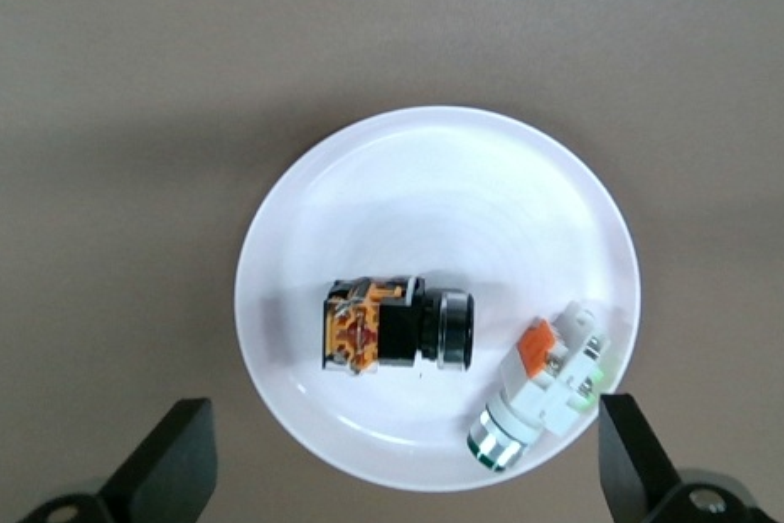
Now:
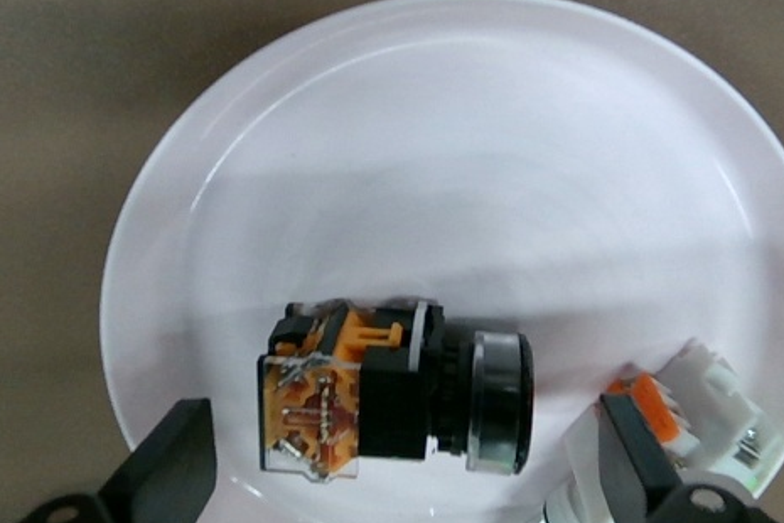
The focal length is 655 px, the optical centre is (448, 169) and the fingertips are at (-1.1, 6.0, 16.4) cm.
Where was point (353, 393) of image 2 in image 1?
[375, 320]
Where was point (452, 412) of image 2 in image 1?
[429, 330]
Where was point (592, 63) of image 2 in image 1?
[505, 142]
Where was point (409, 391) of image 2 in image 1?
[406, 318]
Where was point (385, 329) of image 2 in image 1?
[392, 289]
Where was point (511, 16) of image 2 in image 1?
[459, 118]
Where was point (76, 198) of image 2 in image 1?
[218, 223]
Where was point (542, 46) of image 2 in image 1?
[476, 133]
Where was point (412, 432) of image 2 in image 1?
[407, 343]
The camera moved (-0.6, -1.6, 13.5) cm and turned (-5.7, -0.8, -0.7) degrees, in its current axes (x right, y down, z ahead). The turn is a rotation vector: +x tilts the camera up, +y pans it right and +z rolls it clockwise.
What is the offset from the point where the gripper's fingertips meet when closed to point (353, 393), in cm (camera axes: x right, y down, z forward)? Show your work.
Same point in image 1: (375, 320)
Lens distortion: small
Corrected for the turn = (375, 320) rotated by (5.7, 0.8, 0.7) degrees = (384, 252)
Disparity in y = 252 - 393 = -141 px
Pixels from centre = 252 - 169 = 83 px
Depth = (focal length * move down - pixels from centre * move ahead) / disparity = (655 * (-1.6) - 83 * 13.5) / (-141) = (-1048 - 1120.5) / (-141) = -2168.5 / (-141) = 15.4 cm
Right of the camera = (x - centre x) * depth / focal length = (353 - 448) * 15.4 / 655 = -2.2 cm
Down from the camera = (y - centre y) * depth / focal length = (393 - 169) * 15.4 / 655 = 5.3 cm
Offset = (right, down, depth) - fingertips = (-2.2, 5.3, 15.4) - (-1.1, 6.0, 16.4) = (-1.1, -0.7, -1.0) cm
Would the fingertips close on that exact spot? yes
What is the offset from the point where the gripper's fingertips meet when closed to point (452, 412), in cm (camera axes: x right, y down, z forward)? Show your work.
Same point in image 1: (429, 330)
Lens distortion: small
Corrected for the turn = (429, 330) rotated by (5.7, 0.8, 0.7) degrees = (437, 262)
Disparity in y = 262 - 412 = -150 px
Pixels from centre = 262 - 169 = 93 px
Depth = (focal length * move down - pixels from centre * move ahead) / disparity = (655 * (-1.6) - 93 * 13.5) / (-150) = (-1048 - 1255.5) / (-150) = -2303.5 / (-150) = 15.4 cm
Right of the camera = (x - centre x) * depth / focal length = (452 - 448) * 15.4 / 655 = 0.1 cm
Down from the camera = (y - centre y) * depth / focal length = (412 - 169) * 15.4 / 655 = 5.7 cm
Offset = (right, down, depth) - fingertips = (0.1, 5.7, 15.4) - (-1.1, 6.0, 16.4) = (1.2, -0.3, -1.0) cm
Would the fingertips close on that exact spot? yes
